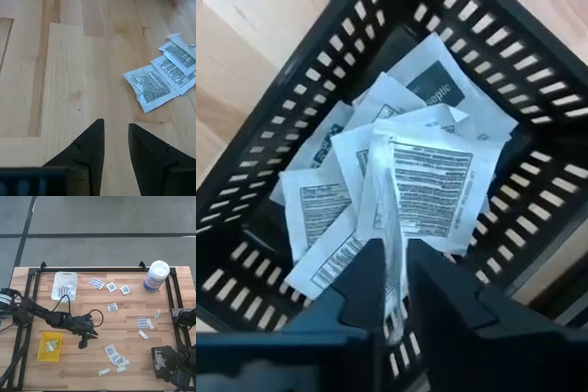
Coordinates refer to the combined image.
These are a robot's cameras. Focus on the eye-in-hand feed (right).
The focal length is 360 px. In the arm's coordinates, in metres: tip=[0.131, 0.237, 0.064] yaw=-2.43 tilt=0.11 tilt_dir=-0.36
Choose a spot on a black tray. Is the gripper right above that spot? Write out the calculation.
Black tray: pixel (575, 165)
Spot straight below the gripper: (400, 221)
Gap right in the image ≈ 0.068 m
Gap up in the image ≈ 0.022 m
Image right, in the arm's axes = (cos(yaw), sin(yaw)) = (cos(-2.43), sin(-2.43)) = (-0.757, -0.653)
Image up, in the arm's axes = (-sin(yaw), cos(yaw)) = (0.653, -0.757)
Move = gap right × image right + gap up × image up = 0.068 × (-0.757, -0.653) + 0.022 × (0.653, -0.757) = (-0.037, -0.061) m
Goal = tip + move = (0.131, 0.237) + (-0.037, -0.061) = (0.094, 0.176) m
Distance to move = √((-0.037)² + (-0.061)²) = 0.071 m
Lined up (within 0.02 m)? 0.071 ≥ 0.02, so no
